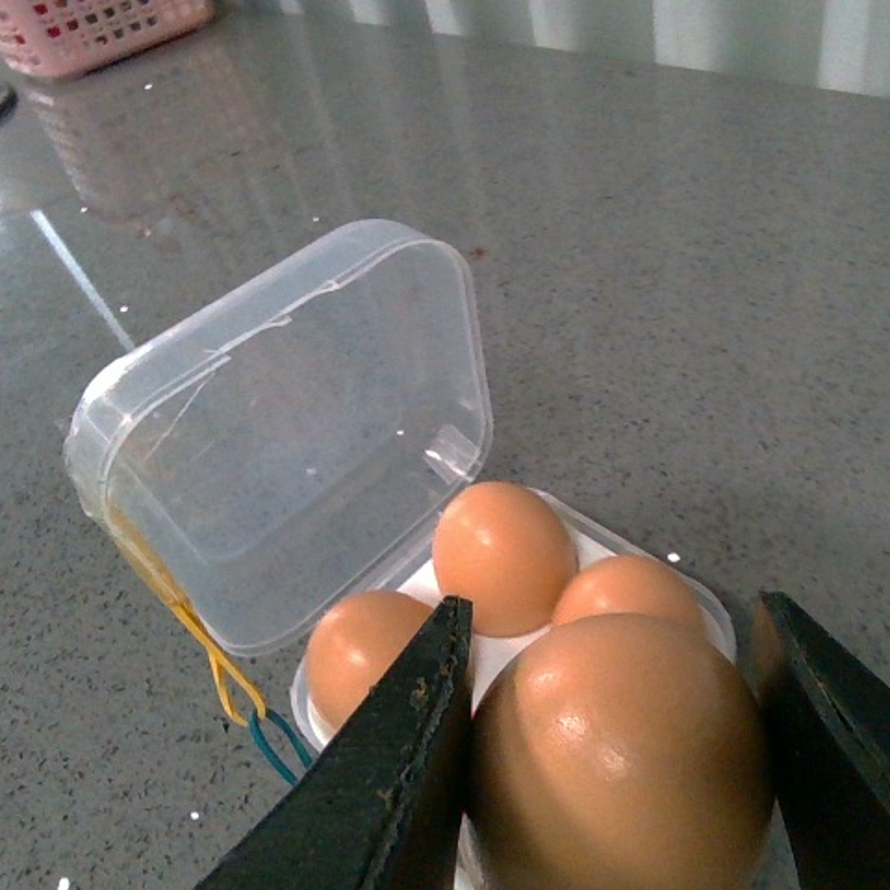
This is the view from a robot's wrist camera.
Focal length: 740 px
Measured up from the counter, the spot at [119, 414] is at 123 mm.
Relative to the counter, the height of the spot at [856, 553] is 0 mm.
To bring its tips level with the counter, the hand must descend 116 mm.
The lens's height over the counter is 203 mm.
